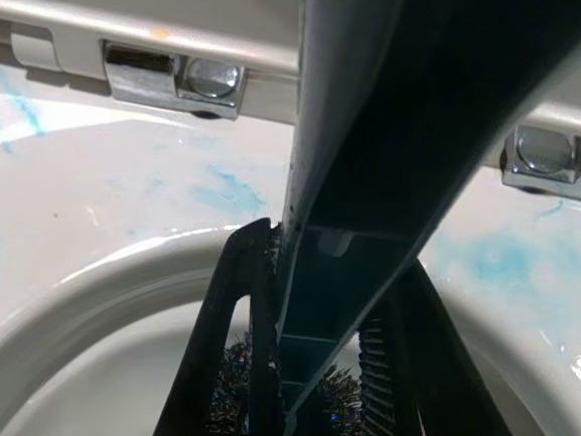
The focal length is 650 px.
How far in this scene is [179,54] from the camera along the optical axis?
26.3 cm

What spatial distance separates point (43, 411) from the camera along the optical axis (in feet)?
0.92

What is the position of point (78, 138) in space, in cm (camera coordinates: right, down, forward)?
(-9.0, -3.3, 27.3)

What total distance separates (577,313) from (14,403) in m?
0.24

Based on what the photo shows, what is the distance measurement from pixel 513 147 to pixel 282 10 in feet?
0.35

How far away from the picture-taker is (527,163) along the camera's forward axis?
271mm

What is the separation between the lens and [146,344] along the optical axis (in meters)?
0.28

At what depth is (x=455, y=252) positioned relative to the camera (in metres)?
0.27

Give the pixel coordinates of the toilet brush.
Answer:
[401,95]

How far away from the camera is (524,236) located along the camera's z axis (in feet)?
0.89

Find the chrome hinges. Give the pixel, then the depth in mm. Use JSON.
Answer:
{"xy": [173, 74], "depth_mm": 269}

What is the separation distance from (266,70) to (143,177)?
6.6cm

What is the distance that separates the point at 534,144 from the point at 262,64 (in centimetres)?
11.4

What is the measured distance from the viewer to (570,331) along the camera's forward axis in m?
0.26

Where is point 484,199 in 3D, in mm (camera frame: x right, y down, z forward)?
(80, -7, 276)

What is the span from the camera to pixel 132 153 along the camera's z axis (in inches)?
10.75
